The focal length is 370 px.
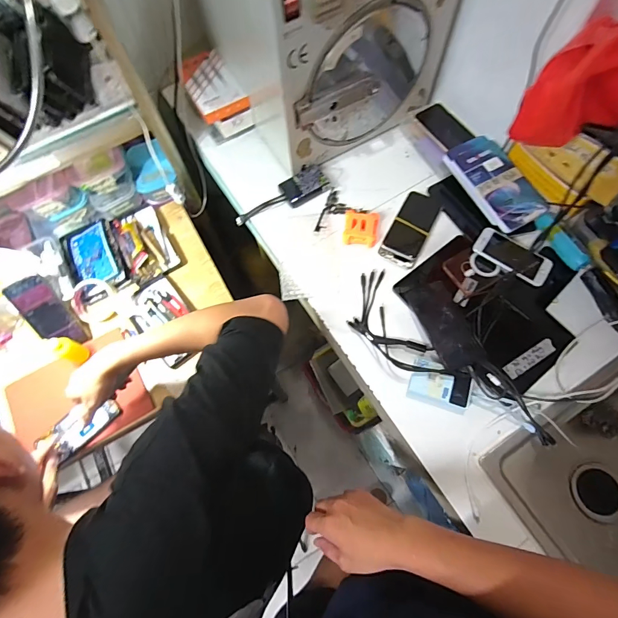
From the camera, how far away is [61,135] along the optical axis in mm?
656

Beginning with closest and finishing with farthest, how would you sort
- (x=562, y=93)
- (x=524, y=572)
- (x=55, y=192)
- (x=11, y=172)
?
(x=524, y=572), (x=562, y=93), (x=11, y=172), (x=55, y=192)

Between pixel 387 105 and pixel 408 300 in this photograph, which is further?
pixel 387 105

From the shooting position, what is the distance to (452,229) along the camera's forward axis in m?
0.731

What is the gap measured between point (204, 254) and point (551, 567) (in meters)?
0.770

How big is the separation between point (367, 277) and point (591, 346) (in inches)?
15.72

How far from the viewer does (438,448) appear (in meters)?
0.595

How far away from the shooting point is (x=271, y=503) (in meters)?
0.564

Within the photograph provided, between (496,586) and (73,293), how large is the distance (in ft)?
2.762

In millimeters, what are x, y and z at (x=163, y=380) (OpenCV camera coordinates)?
(-301, 149, 764)

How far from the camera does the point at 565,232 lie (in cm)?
66.5

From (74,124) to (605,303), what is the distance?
100.0cm

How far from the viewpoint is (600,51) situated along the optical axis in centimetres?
43.1

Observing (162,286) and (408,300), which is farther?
(162,286)

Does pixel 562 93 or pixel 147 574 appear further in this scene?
pixel 562 93

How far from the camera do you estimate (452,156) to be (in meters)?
0.716

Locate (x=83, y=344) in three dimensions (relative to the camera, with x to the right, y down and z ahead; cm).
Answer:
(-46.9, 7.3, 76.5)

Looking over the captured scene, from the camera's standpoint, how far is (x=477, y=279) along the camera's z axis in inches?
27.02

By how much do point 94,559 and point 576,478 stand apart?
31.41 inches

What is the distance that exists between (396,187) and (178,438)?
0.638 metres

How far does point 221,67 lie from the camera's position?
2.543 feet

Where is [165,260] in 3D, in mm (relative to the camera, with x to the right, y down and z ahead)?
(-322, -109, 827)

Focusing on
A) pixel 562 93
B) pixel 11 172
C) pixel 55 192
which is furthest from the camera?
pixel 55 192
